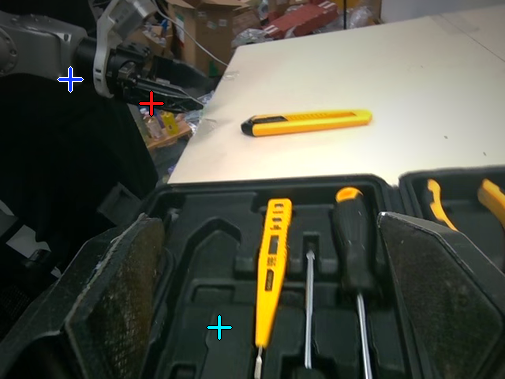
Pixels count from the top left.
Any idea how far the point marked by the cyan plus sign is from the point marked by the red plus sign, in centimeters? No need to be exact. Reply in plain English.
Just about 24 centimeters.
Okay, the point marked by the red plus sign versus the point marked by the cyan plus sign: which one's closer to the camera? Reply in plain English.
The point marked by the cyan plus sign is closest.
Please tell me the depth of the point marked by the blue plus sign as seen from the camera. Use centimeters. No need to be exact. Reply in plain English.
I'd say 30 centimeters.
